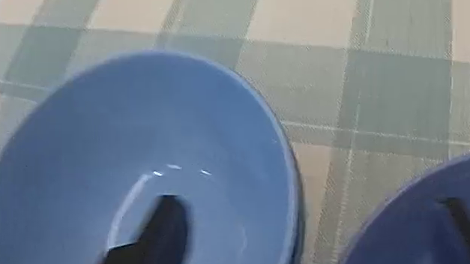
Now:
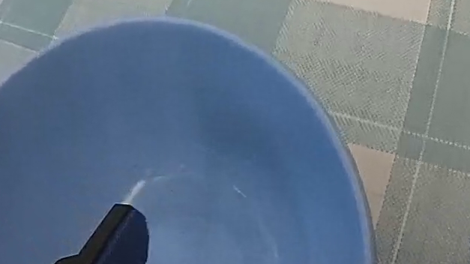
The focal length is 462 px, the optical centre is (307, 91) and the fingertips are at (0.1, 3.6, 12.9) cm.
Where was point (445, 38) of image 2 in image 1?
[365, 56]
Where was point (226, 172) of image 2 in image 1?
[202, 167]
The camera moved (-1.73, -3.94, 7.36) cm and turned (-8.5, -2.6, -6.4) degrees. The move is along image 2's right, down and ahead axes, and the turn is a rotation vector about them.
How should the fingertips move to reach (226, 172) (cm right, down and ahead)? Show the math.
In image 1: (202, 167)
Lens distortion: small
Without the rotation = (202, 167) rotated by (8.5, 2.6, 6.4) degrees = (221, 87)
Shift in y = 87 - 172 = -85 px
Pixels from centre = 87 - 91 = -4 px
Depth = (focal length * move down - pixels from centre * move ahead) / shift = (462 * (-3.94) - (-4) * 7.36) / (-85) = (-1820.28 - (-29.44)) / (-85) = -1790.84 / (-85) = 21.1 cm
Right of the camera = (x - centre x) * depth / focal length = (226 - 307) * 21.1 / 462 = -3.7 cm
Down from the camera = (y - centre y) * depth / focal length = (172 - 91) * 21.1 / 462 = 3.7 cm
From the fingertips = (right, down, depth) - fingertips = (-3.7, 3.7, 21.1) - (0.1, 3.6, 12.9) = (-3.8, 0.1, 8.2) cm
Between the fingers? no
